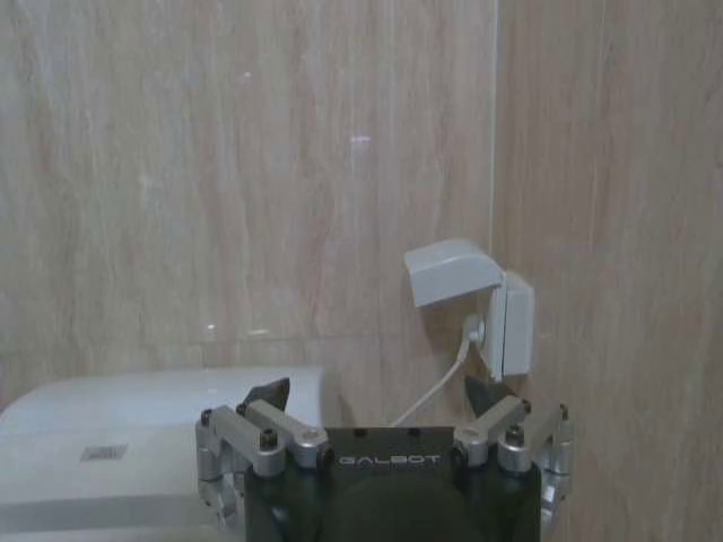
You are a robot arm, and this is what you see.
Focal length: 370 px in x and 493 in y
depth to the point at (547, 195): 0.424 meters
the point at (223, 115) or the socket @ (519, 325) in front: the socket @ (519, 325)
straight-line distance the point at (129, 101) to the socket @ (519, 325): 0.614 meters
